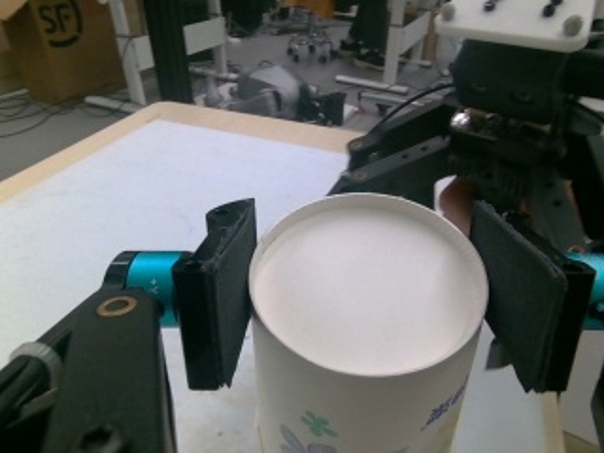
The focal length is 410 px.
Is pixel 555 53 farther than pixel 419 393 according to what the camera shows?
Yes

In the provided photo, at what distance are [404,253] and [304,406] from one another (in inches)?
1.59

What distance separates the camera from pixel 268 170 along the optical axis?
1.602 ft

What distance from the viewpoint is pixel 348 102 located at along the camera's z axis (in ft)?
7.798

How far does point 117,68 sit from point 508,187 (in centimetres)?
273.2

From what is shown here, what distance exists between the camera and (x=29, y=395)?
66 millimetres

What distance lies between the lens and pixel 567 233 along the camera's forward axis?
14.5 cm

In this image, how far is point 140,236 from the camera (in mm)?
384

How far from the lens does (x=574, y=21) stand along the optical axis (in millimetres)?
126

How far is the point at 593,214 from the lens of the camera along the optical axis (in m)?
0.152

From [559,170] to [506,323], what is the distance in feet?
0.395

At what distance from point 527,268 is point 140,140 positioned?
0.549 metres

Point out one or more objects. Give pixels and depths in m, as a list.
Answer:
- cup (365,284): 0.091 m

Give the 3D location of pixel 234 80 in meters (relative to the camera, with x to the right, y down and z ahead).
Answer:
(-0.417, -0.920, 2.604)

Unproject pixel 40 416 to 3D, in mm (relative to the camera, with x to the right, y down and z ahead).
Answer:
(-40, 29, 64)

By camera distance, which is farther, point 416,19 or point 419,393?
point 416,19

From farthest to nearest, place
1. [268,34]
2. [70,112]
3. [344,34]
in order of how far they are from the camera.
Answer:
[268,34], [344,34], [70,112]

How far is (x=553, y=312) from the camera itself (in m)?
0.070
